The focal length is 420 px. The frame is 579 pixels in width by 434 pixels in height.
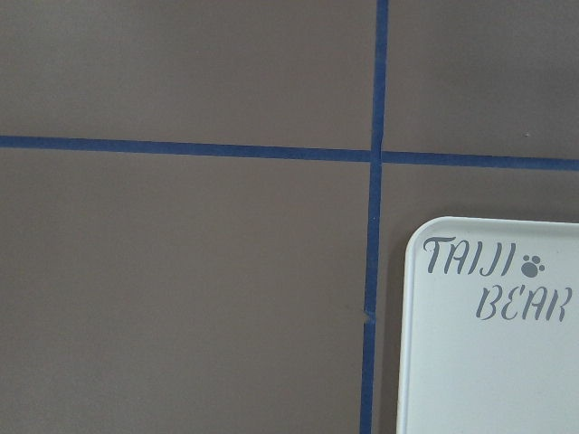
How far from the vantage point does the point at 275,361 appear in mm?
358

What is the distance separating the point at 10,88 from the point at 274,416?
0.359 metres

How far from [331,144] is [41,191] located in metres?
0.250

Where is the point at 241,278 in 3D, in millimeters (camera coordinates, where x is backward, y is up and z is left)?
(-358, -50, 42)

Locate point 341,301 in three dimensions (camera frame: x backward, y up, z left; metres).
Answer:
(-0.358, -0.070, -0.044)

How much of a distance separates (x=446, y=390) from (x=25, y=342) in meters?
0.360

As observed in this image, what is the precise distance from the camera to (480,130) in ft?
1.175

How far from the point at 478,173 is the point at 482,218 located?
0.039m

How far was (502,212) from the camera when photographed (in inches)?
14.11

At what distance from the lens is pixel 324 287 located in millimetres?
358

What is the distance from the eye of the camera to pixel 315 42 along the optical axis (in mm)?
357

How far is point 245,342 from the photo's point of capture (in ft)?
1.175

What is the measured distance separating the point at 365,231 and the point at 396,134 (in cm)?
8.7

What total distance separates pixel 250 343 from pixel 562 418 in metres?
0.274

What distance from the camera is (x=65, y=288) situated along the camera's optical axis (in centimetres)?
35.7

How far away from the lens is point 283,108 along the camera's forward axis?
1.173 ft

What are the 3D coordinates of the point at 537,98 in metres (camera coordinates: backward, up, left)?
(-0.358, 0.104, -0.212)

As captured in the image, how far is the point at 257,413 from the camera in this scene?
35.8 cm
